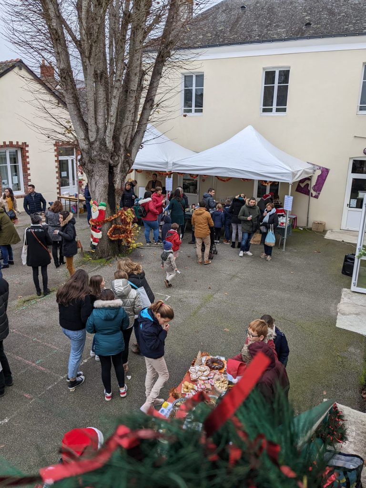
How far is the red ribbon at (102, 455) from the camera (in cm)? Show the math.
Endpoints: (43, 483), (141, 429)
True span ≈ 27.8 cm
Span in pixels = √((141 - 43)² + (483 - 429)²) = 112 px
Focal length ≈ 370 px
Depth = focal length · true span / span in pixels = 370 · 27.8 / 112 = 91.8 cm
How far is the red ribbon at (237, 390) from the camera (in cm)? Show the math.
Endpoints: (267, 357), (206, 434)
True span ≈ 25.0 cm
Span in pixels = √((267 - 206)² + (434 - 357)²) = 98 px
Depth = focal length · true span / span in pixels = 370 · 25.0 / 98 = 94.4 cm
